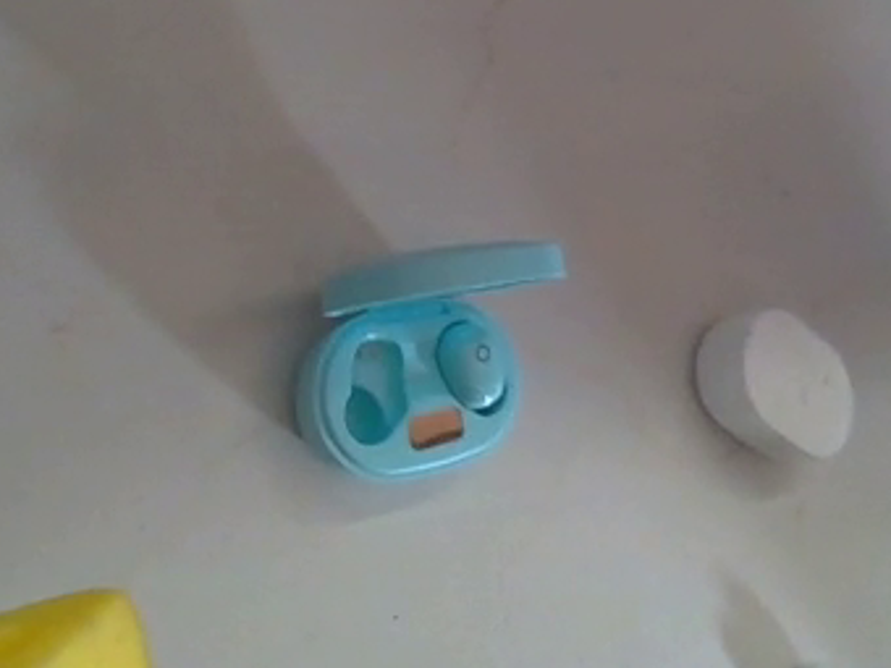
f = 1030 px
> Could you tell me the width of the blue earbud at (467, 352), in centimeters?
1.6 centimeters
